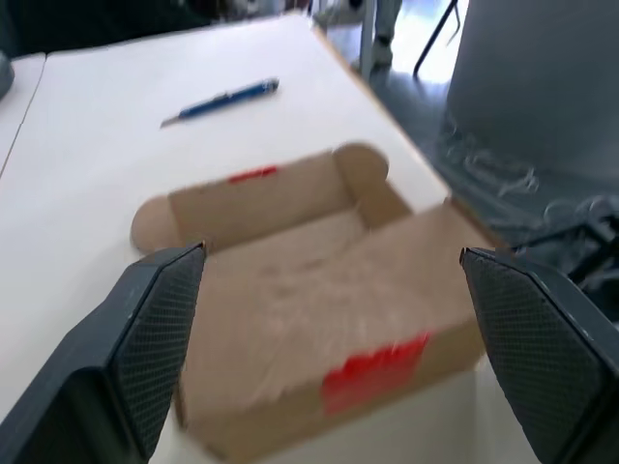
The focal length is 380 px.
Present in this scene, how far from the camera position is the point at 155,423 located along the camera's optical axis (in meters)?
0.069

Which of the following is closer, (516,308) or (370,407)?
(516,308)

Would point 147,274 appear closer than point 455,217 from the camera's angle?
Yes

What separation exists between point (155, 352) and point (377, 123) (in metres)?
0.379

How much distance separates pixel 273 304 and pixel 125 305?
115 millimetres

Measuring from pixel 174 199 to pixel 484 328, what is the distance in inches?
9.85

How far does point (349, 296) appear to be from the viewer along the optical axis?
0.579ft

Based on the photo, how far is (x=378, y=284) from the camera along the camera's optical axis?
18.0cm

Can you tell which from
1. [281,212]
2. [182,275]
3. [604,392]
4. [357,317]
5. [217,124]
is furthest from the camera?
[217,124]

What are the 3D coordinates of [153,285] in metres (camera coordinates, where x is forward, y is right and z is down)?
(0.070, -0.029, 0.010)

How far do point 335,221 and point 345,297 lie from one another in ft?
0.449

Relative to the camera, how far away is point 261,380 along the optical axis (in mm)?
150

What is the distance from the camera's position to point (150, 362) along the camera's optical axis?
0.219 ft

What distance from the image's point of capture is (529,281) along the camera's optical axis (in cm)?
7.5

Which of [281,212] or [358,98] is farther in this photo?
[358,98]

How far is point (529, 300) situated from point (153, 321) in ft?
0.232

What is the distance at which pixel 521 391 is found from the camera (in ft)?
0.247

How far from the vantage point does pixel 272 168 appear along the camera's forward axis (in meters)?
0.303

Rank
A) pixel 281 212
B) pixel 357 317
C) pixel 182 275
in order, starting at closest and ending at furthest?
pixel 182 275, pixel 357 317, pixel 281 212

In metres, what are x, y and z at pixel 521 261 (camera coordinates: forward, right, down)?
(0.083, 0.046, 0.006)

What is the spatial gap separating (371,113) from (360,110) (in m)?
0.015

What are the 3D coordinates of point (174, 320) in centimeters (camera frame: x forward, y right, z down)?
(7.8, -2.7, 1.8)

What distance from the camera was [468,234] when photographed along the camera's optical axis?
0.649ft
